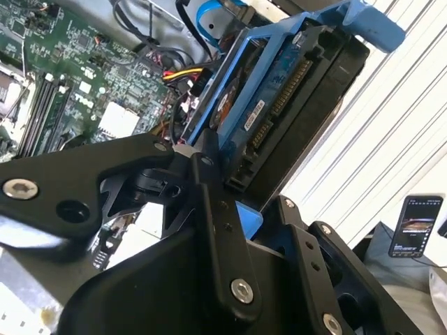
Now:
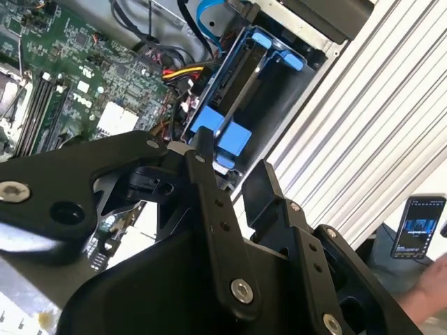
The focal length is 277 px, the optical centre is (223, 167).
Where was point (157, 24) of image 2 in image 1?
[158, 26]
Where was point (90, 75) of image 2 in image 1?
[92, 76]
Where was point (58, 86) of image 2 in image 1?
[60, 87]
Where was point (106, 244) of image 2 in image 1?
[107, 242]
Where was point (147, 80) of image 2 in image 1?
[148, 81]
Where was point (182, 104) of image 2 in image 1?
[182, 104]
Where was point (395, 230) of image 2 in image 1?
[393, 229]
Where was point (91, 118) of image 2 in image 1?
[92, 118]
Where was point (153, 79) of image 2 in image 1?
[153, 80]
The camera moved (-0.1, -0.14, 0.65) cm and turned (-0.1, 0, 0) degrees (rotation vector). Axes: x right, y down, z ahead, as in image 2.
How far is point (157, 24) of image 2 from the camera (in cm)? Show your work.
In image 1: (158, 26)
Lens distortion: small
Without the rotation = (158, 26) rotated by (0.1, 0, 0) degrees = (158, 25)
Shift in x = 158 − 157 = 1 px, too small to triangulate
Depth by eye ≈ 34.9 cm
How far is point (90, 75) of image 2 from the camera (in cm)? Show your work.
In image 1: (92, 76)
Lens distortion: small
Without the rotation = (92, 76) rotated by (0.1, 0, 0) degrees = (92, 75)
Shift in x = 92 − 90 = 2 px, too small to triangulate
Depth by eye ≈ 36.3 cm
